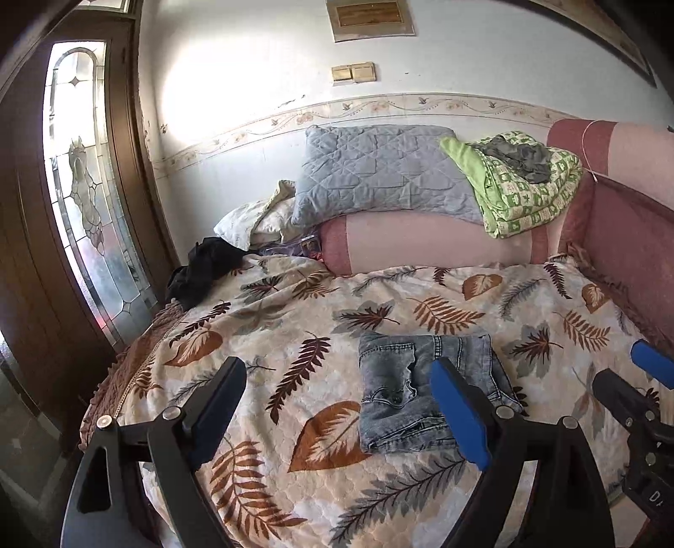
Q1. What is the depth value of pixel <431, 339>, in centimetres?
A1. 41.2 centimetres

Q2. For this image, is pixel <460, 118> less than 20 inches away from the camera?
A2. no

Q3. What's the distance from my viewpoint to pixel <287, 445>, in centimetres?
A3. 32.7 centimetres

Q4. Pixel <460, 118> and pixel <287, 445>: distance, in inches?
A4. 45.2 inches

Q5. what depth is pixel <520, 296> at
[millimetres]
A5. 546 millimetres

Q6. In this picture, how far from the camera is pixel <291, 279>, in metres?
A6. 0.763 metres

